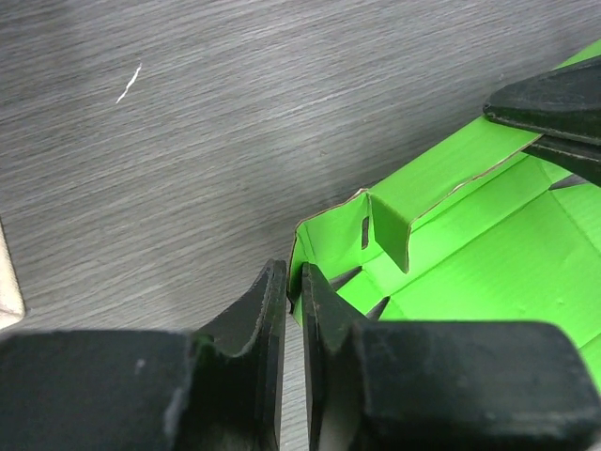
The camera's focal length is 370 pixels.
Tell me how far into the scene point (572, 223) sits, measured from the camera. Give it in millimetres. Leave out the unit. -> 212
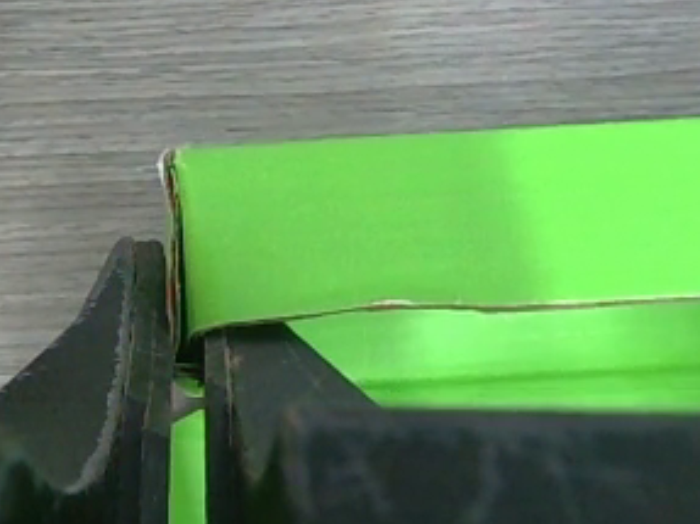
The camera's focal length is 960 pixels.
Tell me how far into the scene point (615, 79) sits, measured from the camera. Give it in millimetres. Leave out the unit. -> 205
